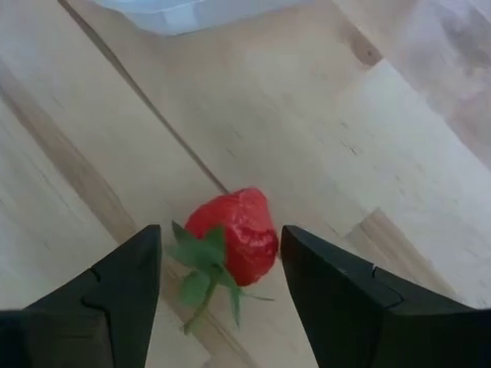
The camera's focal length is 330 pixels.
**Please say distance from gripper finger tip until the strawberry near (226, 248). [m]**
0.004 meters

